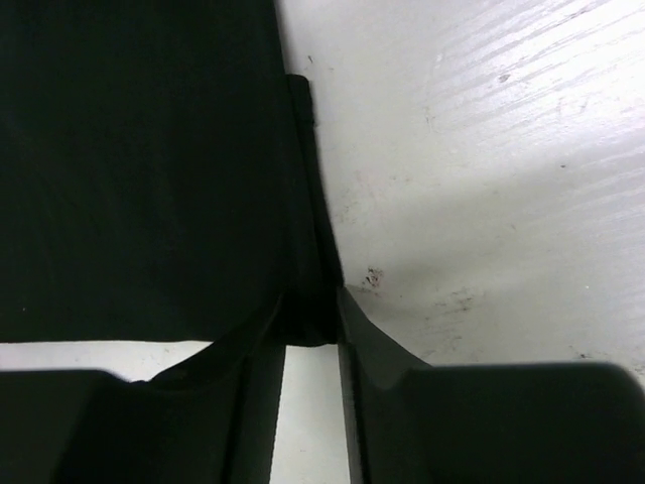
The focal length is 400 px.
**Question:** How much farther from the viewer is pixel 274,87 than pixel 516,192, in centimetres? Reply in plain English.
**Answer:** Seen from the camera, pixel 274,87 lies further off than pixel 516,192 by about 2.7 cm.

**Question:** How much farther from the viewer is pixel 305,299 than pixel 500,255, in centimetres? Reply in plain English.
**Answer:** Seen from the camera, pixel 305,299 lies further off than pixel 500,255 by about 3.5 cm.

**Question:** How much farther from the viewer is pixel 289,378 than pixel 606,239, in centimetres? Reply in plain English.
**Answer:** Seen from the camera, pixel 289,378 lies further off than pixel 606,239 by about 7.0 cm.

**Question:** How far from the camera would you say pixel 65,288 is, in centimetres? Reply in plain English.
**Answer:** In camera coordinates, pixel 65,288 has a depth of 23.7 cm.

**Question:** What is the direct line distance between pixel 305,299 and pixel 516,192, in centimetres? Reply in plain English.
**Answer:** Taking depth into account, pixel 305,299 and pixel 516,192 are 8.3 cm apart.

